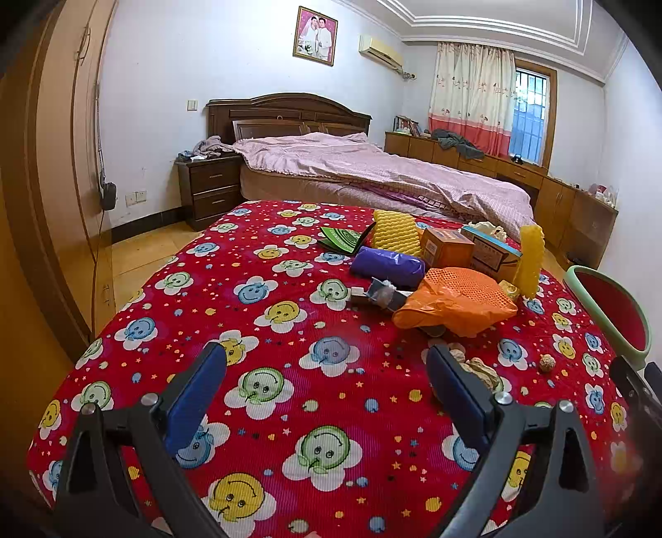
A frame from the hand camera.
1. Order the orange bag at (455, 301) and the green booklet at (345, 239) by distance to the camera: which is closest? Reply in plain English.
The orange bag is the nearer one.
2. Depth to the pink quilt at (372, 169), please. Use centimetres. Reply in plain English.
The depth is 121.0cm.
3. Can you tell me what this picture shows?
A gripper reaches over a red surface covered in smiling flowers with a pile of assorted items on it, in a bedroom with a large wooden bed, a window and wooden furniture.
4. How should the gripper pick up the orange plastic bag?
Pinch a gathered fold of it gently and lift slowly, so that it doesn't tear or spill anything inside.
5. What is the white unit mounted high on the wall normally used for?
It's an air conditioner, used for cooling the room.
